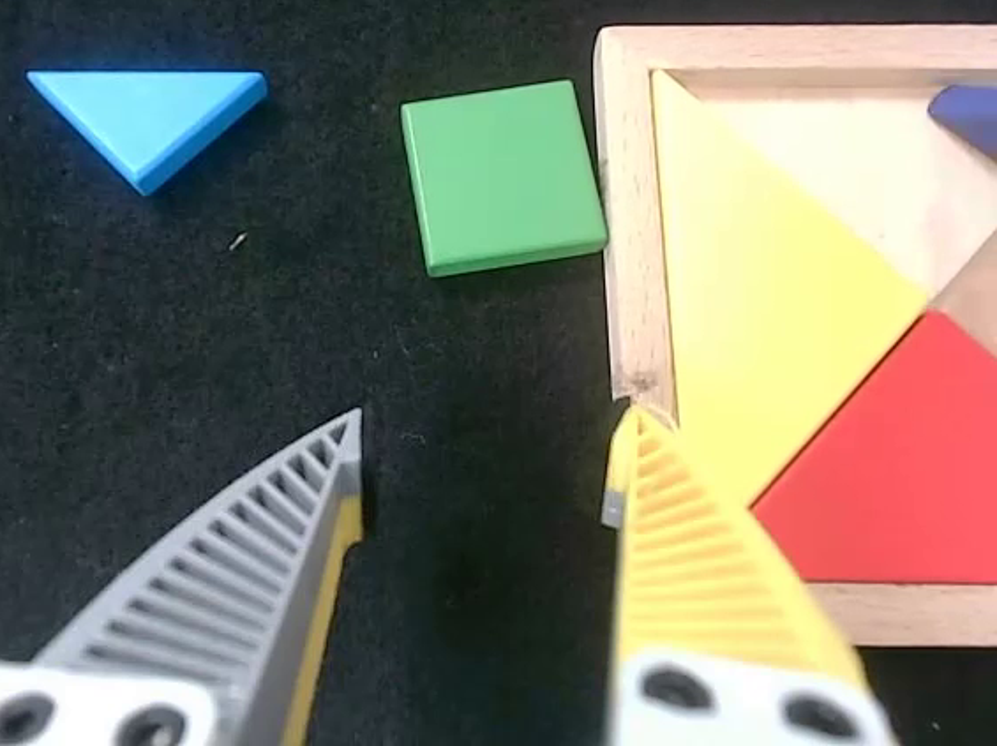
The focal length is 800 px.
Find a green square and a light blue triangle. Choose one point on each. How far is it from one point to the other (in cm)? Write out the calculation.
Green square: pixel (503, 175), depth ≈ 15.5 cm
Light blue triangle: pixel (152, 115), depth ≈ 15.9 cm
Gap in the image plane ≈ 7.0 cm
Depth gap = 15.9 − 15.5 = 0.4 cm
Distance = √(gap in the image plane² + depth gap²) = √(7.0² + 0.4²) = 7.0 cm
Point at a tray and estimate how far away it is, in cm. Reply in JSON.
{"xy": [627, 217], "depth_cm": 15.7}
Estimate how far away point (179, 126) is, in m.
0.159
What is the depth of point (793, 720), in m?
0.067
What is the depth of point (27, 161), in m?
0.165
